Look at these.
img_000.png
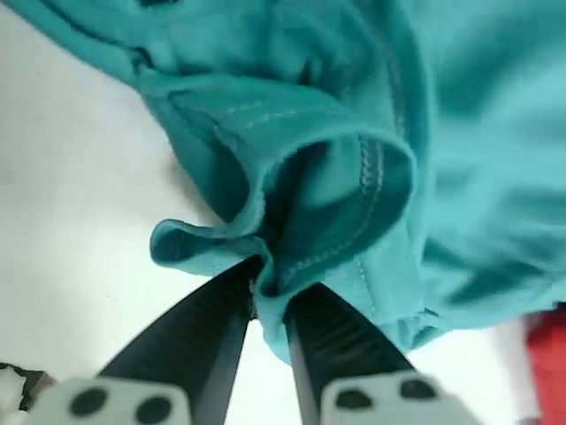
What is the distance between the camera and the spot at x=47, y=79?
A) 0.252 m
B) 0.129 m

B

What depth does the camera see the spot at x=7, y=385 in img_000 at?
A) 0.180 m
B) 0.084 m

A

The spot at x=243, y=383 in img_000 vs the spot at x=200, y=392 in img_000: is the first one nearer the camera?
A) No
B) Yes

A

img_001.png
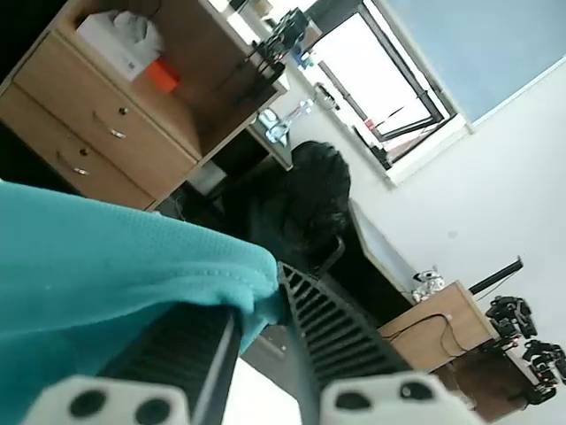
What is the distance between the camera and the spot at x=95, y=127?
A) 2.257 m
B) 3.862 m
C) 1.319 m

C

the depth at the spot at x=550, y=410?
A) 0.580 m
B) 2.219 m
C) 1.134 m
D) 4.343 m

B

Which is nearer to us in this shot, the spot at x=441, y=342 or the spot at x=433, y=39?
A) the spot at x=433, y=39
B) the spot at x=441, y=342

B

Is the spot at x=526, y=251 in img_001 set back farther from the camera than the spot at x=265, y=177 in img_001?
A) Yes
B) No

A

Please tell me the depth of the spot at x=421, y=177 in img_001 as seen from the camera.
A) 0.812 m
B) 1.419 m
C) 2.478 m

C

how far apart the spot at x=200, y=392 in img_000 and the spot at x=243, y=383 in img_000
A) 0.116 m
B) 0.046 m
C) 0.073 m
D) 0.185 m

A

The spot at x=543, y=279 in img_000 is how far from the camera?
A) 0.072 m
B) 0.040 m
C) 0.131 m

C

